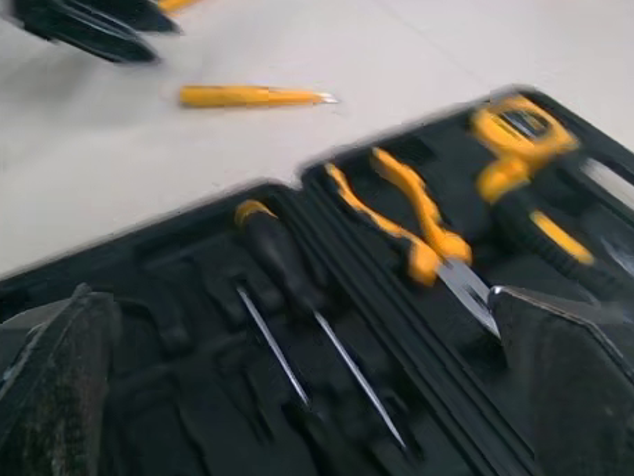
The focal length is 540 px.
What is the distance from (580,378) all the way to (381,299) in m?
0.203

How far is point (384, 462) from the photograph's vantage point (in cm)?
22.9

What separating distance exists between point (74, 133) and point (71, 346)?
384 millimetres

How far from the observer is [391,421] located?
243mm

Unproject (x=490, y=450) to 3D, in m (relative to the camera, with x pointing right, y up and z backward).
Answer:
(0.072, -0.089, -0.232)

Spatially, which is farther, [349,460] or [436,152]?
[436,152]

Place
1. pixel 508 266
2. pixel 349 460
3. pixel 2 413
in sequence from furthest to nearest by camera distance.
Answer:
1. pixel 508 266
2. pixel 349 460
3. pixel 2 413

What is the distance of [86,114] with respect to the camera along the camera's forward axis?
0.426 metres

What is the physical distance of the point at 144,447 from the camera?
237mm

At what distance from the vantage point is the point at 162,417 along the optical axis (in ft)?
0.808

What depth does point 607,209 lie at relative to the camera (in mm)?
329

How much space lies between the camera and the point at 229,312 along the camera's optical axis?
0.279 meters

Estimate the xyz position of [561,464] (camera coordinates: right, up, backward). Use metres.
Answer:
(0.035, -0.032, -0.080)

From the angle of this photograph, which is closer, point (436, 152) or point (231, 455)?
point (231, 455)

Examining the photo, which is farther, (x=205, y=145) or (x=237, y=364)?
(x=205, y=145)

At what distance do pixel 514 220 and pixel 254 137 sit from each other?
194mm

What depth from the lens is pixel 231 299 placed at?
0.283m

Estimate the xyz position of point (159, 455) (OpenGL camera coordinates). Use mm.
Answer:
(-70, -97, -234)

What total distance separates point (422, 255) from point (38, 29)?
1.005ft

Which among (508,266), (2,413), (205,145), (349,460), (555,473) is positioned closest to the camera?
(2,413)

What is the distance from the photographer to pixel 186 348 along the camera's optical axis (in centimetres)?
26.7

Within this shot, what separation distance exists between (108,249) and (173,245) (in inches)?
1.45

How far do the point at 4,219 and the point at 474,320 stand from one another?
30.2 cm
